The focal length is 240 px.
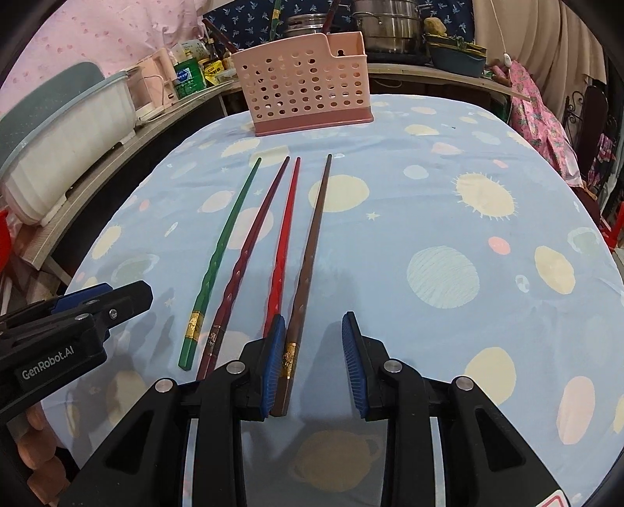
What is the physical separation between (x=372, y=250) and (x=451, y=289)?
0.058 m

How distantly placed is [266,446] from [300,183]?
210 millimetres

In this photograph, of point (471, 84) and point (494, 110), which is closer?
point (471, 84)

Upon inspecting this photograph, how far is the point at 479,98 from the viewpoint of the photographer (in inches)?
22.76

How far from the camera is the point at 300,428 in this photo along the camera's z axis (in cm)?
9.8

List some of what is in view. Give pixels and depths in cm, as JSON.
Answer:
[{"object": "pink perforated utensil holder", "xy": [307, 88], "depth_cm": 27.0}, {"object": "back counter", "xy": [448, 77], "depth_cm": 50.4}]

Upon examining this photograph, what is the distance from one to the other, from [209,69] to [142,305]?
1.222 m

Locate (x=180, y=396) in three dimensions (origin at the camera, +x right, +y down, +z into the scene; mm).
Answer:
(-46, 46, 65)

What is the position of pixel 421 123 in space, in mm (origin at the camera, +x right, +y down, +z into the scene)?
(154, -199, 281)

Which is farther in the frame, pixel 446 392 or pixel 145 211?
pixel 145 211

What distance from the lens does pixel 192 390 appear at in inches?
2.74

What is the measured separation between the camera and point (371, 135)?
26.6 cm

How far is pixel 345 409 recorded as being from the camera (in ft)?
0.330

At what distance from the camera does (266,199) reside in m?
0.211

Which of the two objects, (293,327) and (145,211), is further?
(145,211)

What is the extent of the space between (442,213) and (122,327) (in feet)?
0.914

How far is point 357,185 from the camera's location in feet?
0.667

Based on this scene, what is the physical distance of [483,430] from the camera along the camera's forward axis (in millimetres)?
46
